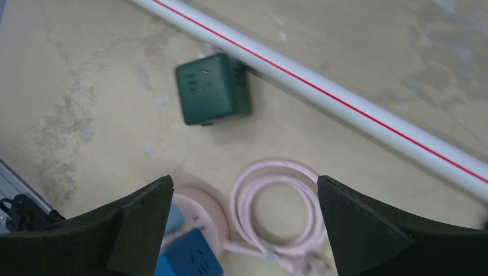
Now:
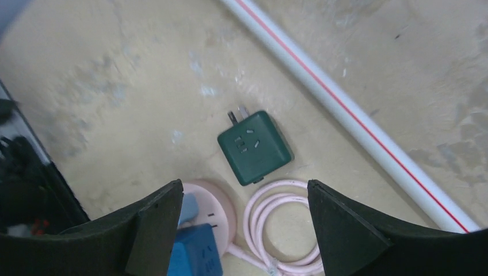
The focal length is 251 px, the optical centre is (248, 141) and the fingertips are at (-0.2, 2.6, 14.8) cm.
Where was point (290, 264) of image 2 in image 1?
[287, 245]
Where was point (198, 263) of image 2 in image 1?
[188, 269]
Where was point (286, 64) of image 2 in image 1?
[222, 48]
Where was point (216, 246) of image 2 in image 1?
[209, 247]
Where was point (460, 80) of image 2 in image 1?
[404, 2]
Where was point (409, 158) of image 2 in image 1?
[376, 106]
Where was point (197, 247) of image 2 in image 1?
[182, 254]
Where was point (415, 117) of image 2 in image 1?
[368, 57]
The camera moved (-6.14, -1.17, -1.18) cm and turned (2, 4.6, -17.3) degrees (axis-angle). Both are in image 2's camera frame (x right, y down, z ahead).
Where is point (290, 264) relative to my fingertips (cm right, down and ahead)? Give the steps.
Match in image 1: (287, 245)
Lens distortion: small
With the camera's turn undone = (287, 245) rotated by (-2, -4.6, 17.3) degrees = (233, 259)
Parallax in x = 233 - 290 = -57 px
Pixels from centre = 233 - 248 = -15 px
Depth = (focal length · move right - pixels from centre · move ahead) / parallax = (251 · (-6.14) - (-15) · (-1.18)) / (-57) = (-1541.14 - 17.7) / (-57) = -1558.84 / (-57) = 27.3 cm
Right of the camera ≈ 4.6 cm
Down from the camera ≈ 13.6 cm
From the fingertips = (right, down, depth) - fingertips = (4.6, 13.6, 27.3) - (-0.2, 2.6, 14.8) = (4.8, 11.0, 12.5) cm
Between the fingers? no
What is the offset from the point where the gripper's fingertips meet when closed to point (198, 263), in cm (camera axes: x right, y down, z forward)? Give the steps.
Match in image 1: (188, 269)
Lens distortion: small
With the camera's turn undone = (188, 269) rotated by (-2, -4.6, 17.3) degrees = (126, 256)
Parallax in x = 126 - 198 = -72 px
Pixels from centre = 126 - 248 = -122 px
Depth = (focal length · move right - pixels from centre · move ahead) / parallax = (251 · (-6.14) - (-122) · (-1.18)) / (-72) = (-1541.14 - 143.96) / (-72) = -1685.1 / (-72) = 23.4 cm
Right of the camera = (x - centre x) · depth / focal length = (198 - 248) · 23.4 / 251 = -4.7 cm
Down from the camera = (y - centre y) · depth / focal length = (263 - 141) · 23.4 / 251 = 11.4 cm
From the fingertips = (right, down, depth) - fingertips = (-4.7, 11.4, 23.4) - (-0.2, 2.6, 14.8) = (-4.5, 8.8, 8.6) cm
Between the fingers? no
